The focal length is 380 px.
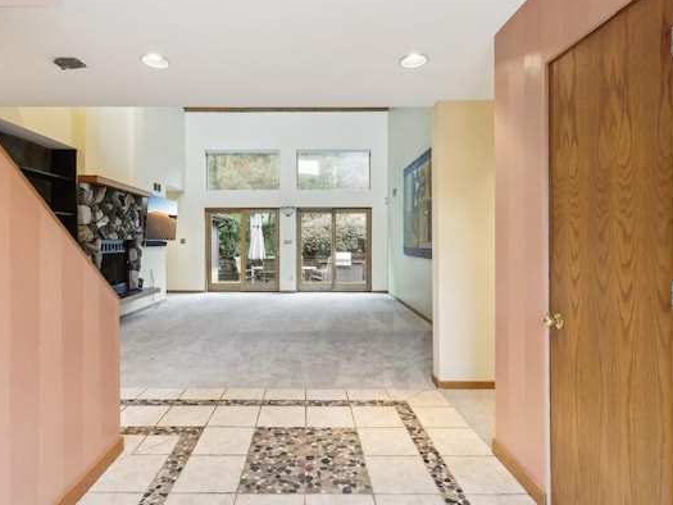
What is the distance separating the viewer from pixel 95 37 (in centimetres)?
206

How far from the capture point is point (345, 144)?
30.2 ft

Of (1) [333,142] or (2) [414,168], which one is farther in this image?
(1) [333,142]

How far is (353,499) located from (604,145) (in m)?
1.89

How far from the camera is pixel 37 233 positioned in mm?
1505

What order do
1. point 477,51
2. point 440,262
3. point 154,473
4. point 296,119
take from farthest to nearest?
point 296,119 > point 440,262 > point 477,51 > point 154,473

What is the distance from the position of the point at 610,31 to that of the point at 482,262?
2.04m

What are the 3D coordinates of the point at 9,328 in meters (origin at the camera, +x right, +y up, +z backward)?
(-1.24, -0.29, -1.36)

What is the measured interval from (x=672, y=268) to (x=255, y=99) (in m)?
2.81

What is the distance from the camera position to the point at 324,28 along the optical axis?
6.72 feet

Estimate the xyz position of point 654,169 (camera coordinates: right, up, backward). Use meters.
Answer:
(1.02, 0.27, -1.29)

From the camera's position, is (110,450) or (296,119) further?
(296,119)

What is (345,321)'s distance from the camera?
19.5ft

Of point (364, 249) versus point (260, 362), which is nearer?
point (260, 362)

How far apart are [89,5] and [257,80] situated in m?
1.12

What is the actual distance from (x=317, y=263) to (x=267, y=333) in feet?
14.6

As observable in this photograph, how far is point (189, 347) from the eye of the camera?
4434 mm

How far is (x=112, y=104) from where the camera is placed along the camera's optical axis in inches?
122

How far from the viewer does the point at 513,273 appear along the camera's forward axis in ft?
6.89

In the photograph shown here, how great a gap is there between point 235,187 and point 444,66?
7.42 meters

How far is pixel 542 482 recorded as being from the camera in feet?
6.24

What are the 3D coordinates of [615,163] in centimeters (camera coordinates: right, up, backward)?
(100, 32, -144)

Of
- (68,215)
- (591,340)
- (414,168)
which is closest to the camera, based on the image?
(591,340)
